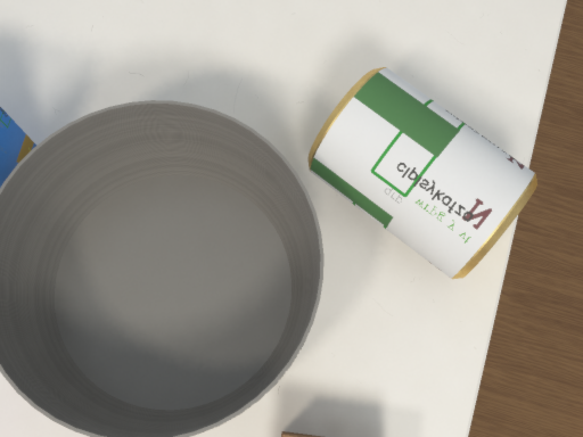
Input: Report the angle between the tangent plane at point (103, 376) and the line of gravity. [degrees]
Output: About 90°.
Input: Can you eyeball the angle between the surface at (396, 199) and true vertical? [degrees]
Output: About 38°.
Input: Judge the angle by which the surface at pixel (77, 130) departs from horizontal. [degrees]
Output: About 89°.
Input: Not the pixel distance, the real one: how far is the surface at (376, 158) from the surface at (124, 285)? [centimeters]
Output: About 16.7 cm.
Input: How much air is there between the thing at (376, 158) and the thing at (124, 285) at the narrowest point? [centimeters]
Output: About 1.9 cm.
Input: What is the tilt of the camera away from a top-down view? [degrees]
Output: About 15°.
